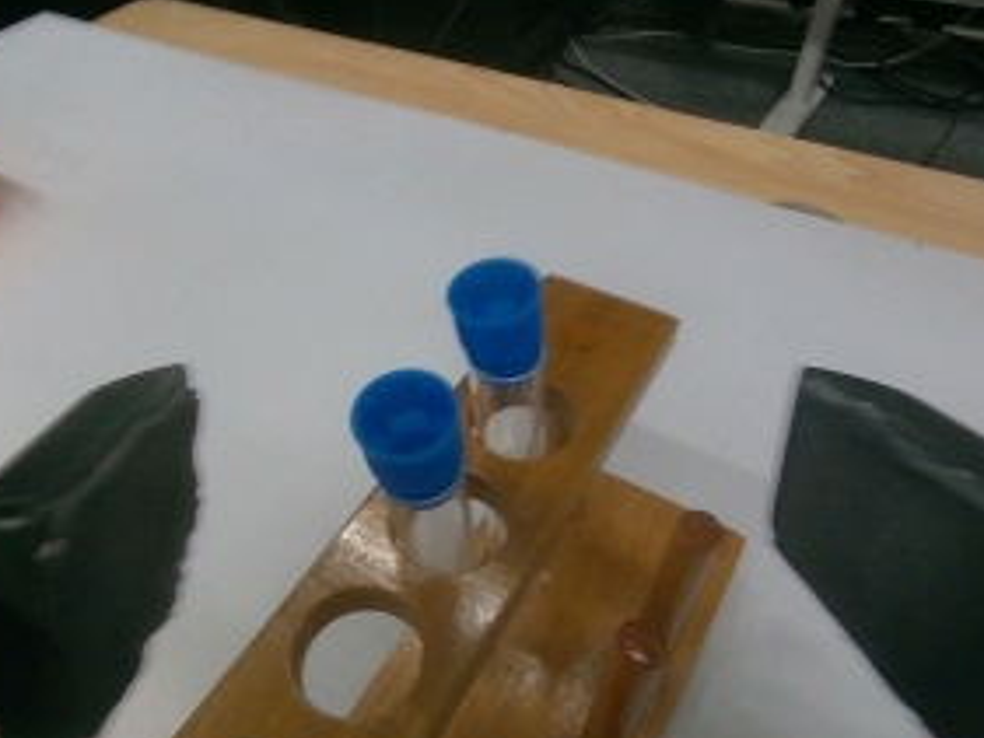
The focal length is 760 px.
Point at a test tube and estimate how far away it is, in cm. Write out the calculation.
Location: (407, 407)
Edges: (377, 476), (465, 468)
Apparent size = sqrt((465 - 377)^2 + (476 - 468)^2) = 88 px
Real size: about 1.4 cm
Depth = focal length * real size / apparent size = 760 * 1.4 / 88 = 12.1 cm
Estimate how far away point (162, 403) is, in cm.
8.1
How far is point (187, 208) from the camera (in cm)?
37.8
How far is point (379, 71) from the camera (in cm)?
50.7
